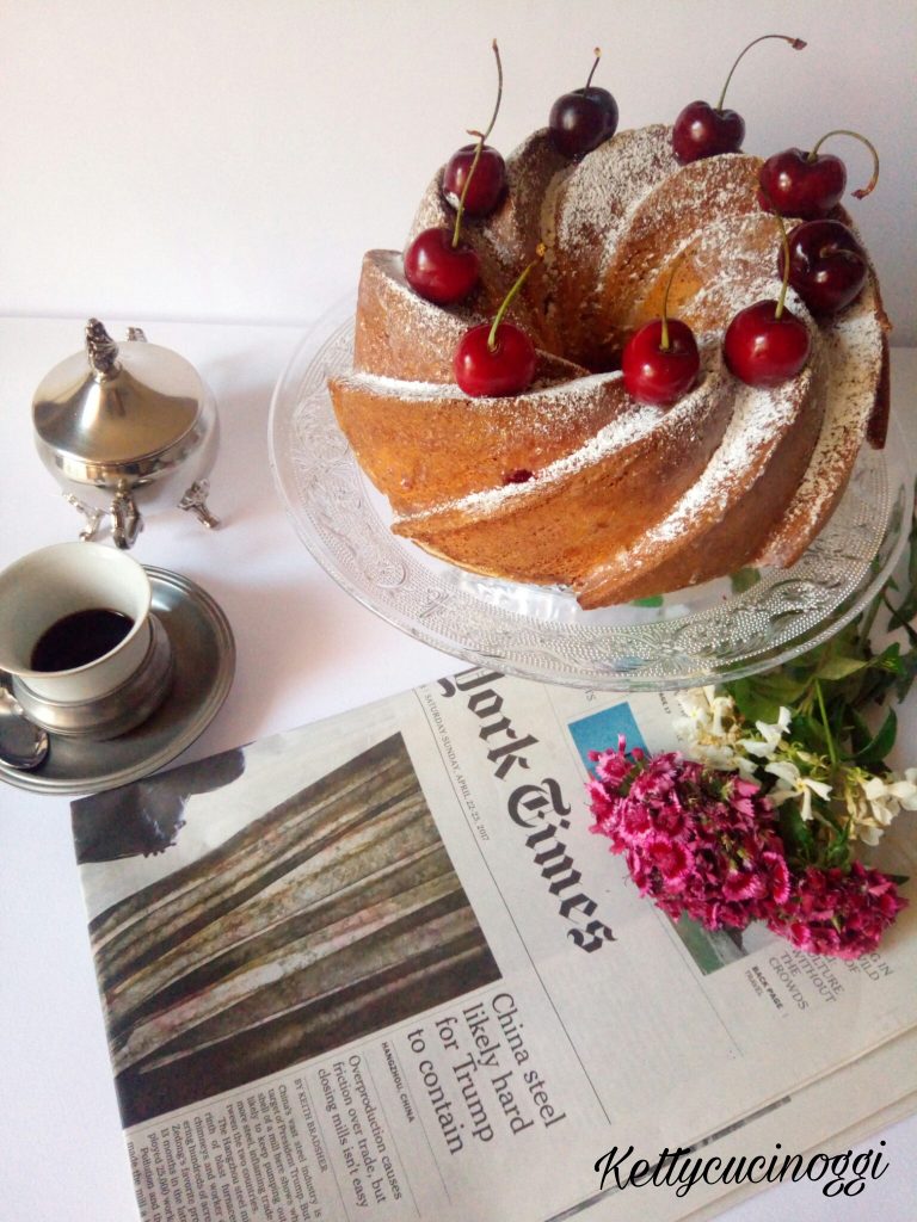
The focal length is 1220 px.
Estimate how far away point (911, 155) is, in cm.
60.8
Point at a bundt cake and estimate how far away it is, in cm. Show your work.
Pixel: (579, 408)
Endpoints: (330, 389), (882, 378)
Apparent span = √((882 - 330)² + (389 - 378)²) = 552 px
True span ≈ 23.1 cm
Distance = focal length × true span / apparent span = 1220 × 23.1 / 552 = 51.1 cm
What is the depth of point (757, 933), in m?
0.52
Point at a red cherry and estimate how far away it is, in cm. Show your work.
Pixel: (714, 119)
Endpoints: (679, 161), (785, 35)
Apparent span = √((785 - 679)² + (161 - 35)²) = 165 px
True span ≈ 7.1 cm
Distance = focal length × true span / apparent span = 1220 × 7.1 / 165 = 52.5 cm
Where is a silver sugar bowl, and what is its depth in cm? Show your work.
Pixel: (128, 431)
Endpoints: (86, 323), (157, 507)
Apparent span = √((157 - 86)² + (507 - 323)²) = 197 px
True span ≈ 9.3 cm
Distance = focal length × true span / apparent span = 1220 × 9.3 / 197 = 57.6 cm
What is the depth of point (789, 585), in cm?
53.5
